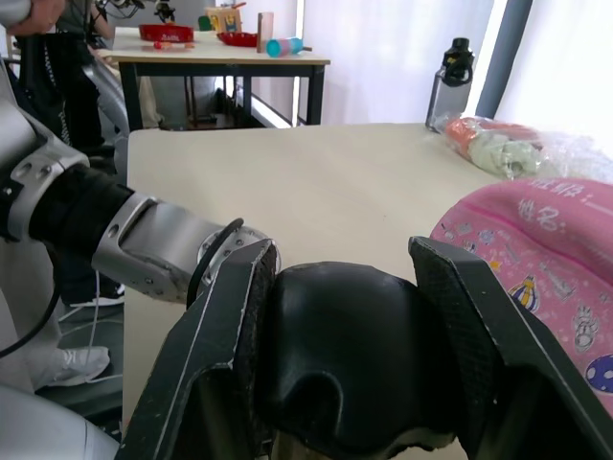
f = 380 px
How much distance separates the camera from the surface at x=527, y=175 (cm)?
62.1
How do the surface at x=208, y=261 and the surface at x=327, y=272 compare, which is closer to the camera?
surface at x=327, y=272
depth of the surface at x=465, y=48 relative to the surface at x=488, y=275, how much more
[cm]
73.4
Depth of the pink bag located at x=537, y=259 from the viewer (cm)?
24.0
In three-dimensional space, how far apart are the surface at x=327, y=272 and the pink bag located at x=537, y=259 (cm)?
21.2
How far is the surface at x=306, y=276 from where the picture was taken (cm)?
8.4
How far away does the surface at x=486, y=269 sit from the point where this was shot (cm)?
7.1
